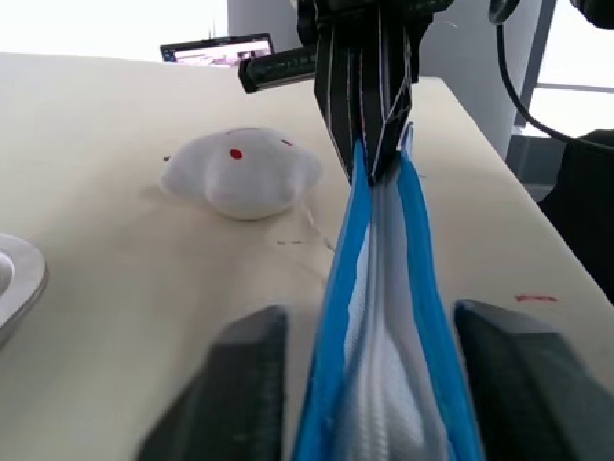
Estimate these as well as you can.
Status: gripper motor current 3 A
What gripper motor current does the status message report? 3 A
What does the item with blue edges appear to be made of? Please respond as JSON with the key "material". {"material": "fabric"}
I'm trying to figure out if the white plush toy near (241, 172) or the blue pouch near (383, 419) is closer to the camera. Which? blue pouch
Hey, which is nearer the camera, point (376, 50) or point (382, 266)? point (382, 266)
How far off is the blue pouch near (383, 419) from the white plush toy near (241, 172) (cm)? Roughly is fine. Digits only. 24
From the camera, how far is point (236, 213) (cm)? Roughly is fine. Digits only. 30
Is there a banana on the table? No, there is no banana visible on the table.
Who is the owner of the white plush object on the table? The photo does not show who owns the white plush object, so I cannot tell.
